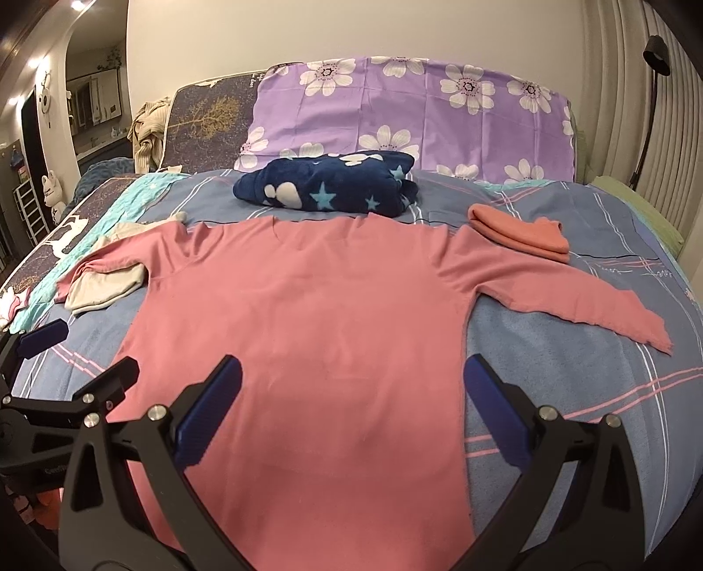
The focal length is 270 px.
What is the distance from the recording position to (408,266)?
13.28 inches

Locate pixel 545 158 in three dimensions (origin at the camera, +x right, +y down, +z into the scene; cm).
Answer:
(82.7, -51.1, 85.3)

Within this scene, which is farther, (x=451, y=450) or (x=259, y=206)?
(x=259, y=206)

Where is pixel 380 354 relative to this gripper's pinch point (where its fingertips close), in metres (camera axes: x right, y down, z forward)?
(0.025, 0.033, 0.111)

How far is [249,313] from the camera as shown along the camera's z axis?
0.282 meters

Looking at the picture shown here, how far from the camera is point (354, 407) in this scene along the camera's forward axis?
0.200m

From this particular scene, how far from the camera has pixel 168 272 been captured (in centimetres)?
34.6

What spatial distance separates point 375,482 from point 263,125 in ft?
3.968

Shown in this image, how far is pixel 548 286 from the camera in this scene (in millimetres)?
291

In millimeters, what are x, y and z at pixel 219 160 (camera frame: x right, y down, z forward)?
(-578, -516, 997)

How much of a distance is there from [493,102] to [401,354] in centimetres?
113.9

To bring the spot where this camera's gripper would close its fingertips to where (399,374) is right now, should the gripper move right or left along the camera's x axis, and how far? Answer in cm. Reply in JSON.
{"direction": "right", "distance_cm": 4.0}

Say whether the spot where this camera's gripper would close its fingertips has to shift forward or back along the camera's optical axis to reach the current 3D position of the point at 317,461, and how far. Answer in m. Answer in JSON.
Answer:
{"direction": "forward", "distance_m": 0.036}

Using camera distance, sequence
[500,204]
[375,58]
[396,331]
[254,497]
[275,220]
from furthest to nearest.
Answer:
[375,58] > [500,204] > [275,220] > [396,331] > [254,497]

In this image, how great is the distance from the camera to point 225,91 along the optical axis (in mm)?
949

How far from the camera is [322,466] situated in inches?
6.37

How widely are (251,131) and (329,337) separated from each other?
1.079 metres

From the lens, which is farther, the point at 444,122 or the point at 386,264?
the point at 444,122

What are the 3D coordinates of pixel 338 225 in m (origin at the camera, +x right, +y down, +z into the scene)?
(-0.022, -0.085, 0.426)

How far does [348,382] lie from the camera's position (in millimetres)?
218

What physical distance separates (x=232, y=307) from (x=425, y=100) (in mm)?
1038

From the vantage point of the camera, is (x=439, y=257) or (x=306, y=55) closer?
(x=439, y=257)

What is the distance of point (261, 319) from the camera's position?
0.905ft

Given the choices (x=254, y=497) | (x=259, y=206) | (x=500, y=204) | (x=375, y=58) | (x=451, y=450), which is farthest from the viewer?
(x=375, y=58)

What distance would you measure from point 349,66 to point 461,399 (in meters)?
1.205

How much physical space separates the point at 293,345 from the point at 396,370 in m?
0.099

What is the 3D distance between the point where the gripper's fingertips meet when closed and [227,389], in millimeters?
63
